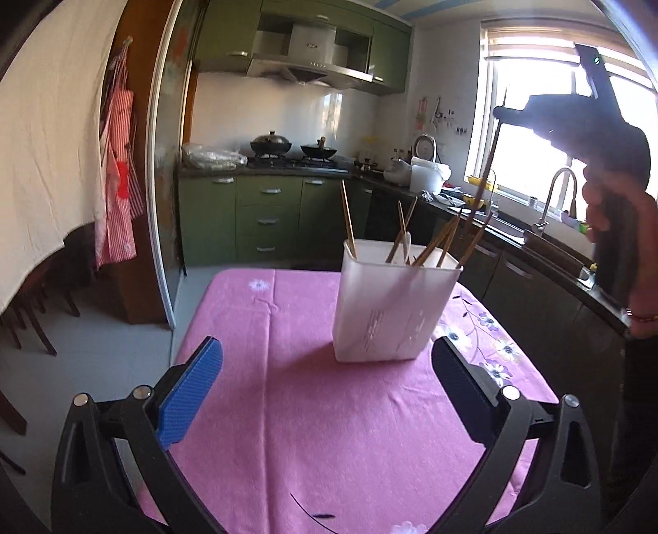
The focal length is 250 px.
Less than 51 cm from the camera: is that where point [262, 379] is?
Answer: yep
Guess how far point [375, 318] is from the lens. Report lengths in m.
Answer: approximately 0.296 m
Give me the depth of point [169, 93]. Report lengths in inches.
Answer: approximately 36.4 in
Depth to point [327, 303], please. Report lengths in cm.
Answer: approximately 45.9 cm
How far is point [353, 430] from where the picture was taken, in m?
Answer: approximately 0.241 m
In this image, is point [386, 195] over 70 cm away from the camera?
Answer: yep
